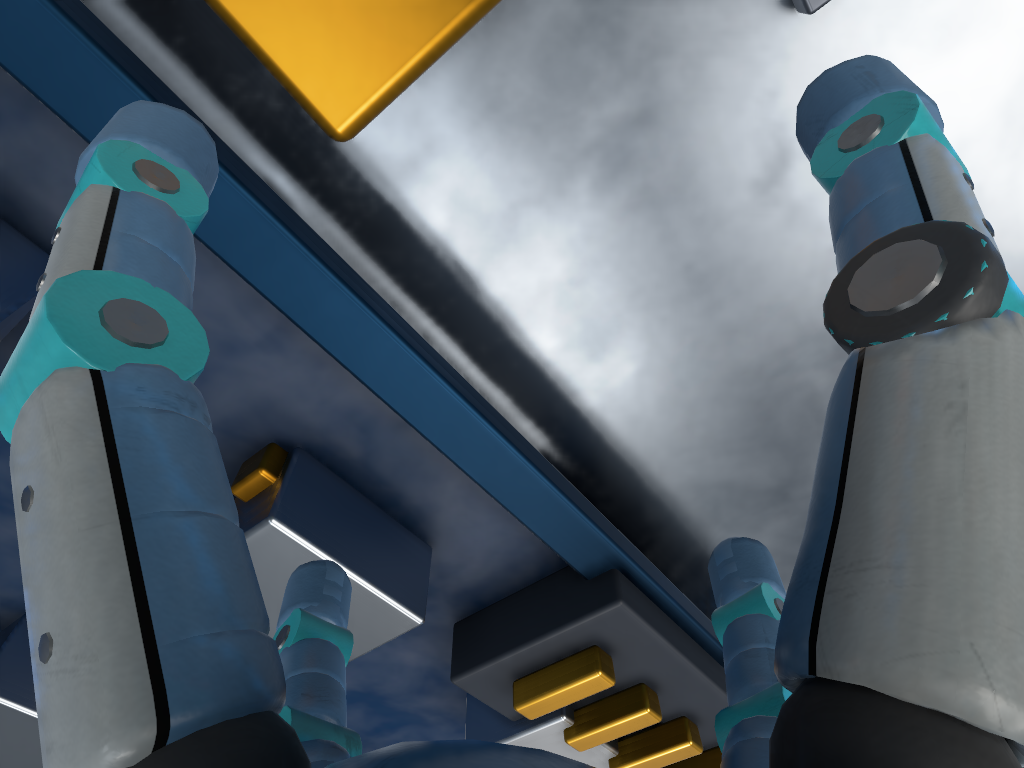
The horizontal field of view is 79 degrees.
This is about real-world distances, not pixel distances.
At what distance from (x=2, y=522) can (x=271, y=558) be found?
0.175 m

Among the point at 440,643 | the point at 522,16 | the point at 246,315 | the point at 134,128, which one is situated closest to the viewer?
the point at 134,128

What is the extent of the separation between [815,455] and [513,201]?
244 millimetres

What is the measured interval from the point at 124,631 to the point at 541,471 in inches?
10.39

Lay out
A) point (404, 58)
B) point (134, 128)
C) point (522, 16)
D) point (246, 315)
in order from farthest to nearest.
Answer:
point (246, 315) → point (522, 16) → point (404, 58) → point (134, 128)

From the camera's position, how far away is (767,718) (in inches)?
4.11

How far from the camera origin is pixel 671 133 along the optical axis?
272 mm

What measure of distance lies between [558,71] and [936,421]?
247 millimetres

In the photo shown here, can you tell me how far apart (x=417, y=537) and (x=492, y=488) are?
6.9cm

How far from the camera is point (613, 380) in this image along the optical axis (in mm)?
347

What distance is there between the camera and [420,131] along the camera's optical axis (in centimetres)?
27.0

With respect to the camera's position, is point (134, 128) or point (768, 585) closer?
point (134, 128)

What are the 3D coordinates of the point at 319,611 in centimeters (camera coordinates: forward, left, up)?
(13.9, 4.3, -5.1)

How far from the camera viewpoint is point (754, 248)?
0.997ft

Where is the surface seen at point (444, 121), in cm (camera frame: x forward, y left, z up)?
(26.8, 2.9, 11.3)

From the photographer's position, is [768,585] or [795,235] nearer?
[768,585]

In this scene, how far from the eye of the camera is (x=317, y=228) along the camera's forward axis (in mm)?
294

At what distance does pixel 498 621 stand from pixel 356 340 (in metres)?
0.204

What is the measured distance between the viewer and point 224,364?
0.927 ft

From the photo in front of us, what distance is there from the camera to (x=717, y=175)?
283 mm

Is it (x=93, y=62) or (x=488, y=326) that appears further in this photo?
(x=488, y=326)

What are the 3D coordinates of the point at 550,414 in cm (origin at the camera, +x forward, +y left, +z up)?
(36.0, -2.2, -1.8)

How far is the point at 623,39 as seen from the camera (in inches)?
9.89
